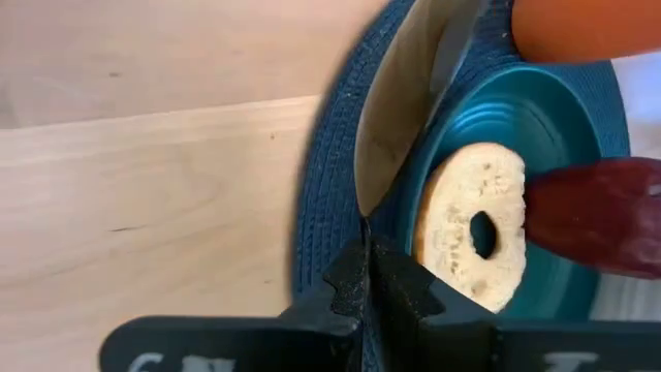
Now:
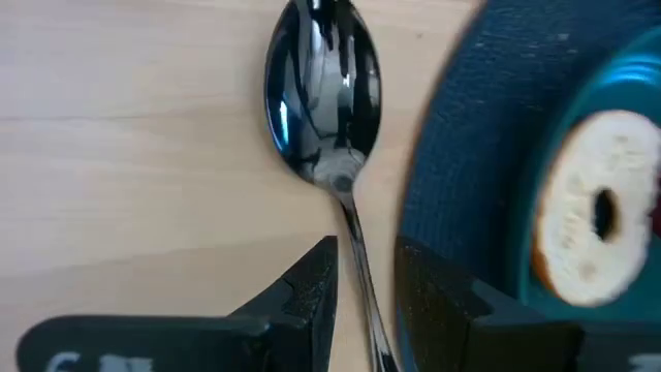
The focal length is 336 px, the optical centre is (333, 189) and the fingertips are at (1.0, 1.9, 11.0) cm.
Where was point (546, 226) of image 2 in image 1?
[429, 256]
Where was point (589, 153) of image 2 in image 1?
[458, 183]
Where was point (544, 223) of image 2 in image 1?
[426, 254]
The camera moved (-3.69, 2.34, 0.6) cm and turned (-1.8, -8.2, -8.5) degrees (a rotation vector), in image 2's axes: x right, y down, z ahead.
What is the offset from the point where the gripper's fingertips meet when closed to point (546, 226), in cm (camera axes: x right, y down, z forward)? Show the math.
In image 1: (429, 256)
Lens distortion: small
Corrected for the turn = (429, 256) rotated by (1.8, 8.2, 8.5) degrees = (472, 266)
Disparity in x = 472 - 546 = -74 px
Pixels from centre = 472 - 333 = 139 px
Depth = (focal length * move right - pixels from centre * move ahead) / disparity = (336 * (-3.69) - 139 * 0.6) / (-74) = (-1239.84 - 83.4) / (-74) = -1323.24 / (-74) = 17.9 cm
Right of the camera ~ 11.6 cm
Down from the camera ~ 2.0 cm
Offset = (right, down, depth) - fingertips = (11.6, 2.0, 17.9) - (1.0, 1.9, 11.0) = (10.6, 0.1, 6.9) cm
Would the fingertips close on that exact spot? no
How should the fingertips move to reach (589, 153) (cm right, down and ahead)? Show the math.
In image 1: (458, 183)
Lens distortion: small
Corrected for the turn = (458, 183) rotated by (1.8, 8.2, 8.5) degrees = (516, 195)
Disparity in x = 516 - 589 = -73 px
Pixels from centre = 516 - 333 = 183 px
Depth = (focal length * move right - pixels from centre * move ahead) / disparity = (336 * (-3.69) - 183 * 0.6) / (-73) = (-1239.84 - 109.8) / (-73) = -1349.64 / (-73) = 18.5 cm
Right of the camera ~ 14.3 cm
Down from the camera ~ -2.0 cm
Offset = (right, down, depth) - fingertips = (14.3, -2.0, 18.5) - (1.0, 1.9, 11.0) = (13.3, -3.9, 7.5) cm
Would the fingertips close on that exact spot? no
